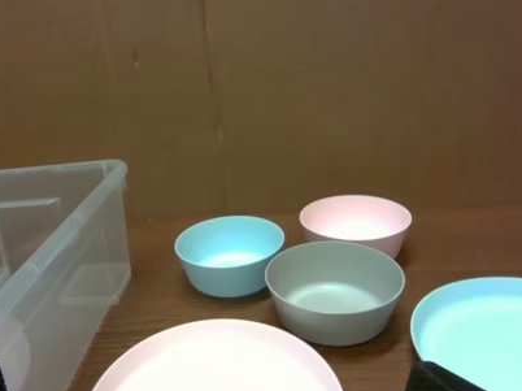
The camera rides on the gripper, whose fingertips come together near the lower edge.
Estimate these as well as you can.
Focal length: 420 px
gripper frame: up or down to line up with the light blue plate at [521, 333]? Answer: down
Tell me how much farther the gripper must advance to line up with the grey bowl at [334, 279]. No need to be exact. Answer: 30 cm
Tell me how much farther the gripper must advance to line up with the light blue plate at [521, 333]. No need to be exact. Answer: 21 cm
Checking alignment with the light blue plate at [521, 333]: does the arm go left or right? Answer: right
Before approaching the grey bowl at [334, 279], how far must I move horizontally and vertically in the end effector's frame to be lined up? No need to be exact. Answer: right: 14 cm and down: 15 cm
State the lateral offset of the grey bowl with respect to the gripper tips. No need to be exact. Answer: right: 14 cm
